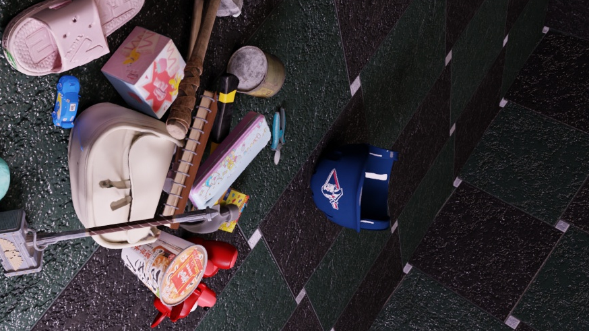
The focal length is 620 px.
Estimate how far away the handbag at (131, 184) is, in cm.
95.8
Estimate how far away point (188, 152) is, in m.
1.01
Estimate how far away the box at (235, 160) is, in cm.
116.4
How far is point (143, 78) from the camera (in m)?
0.92
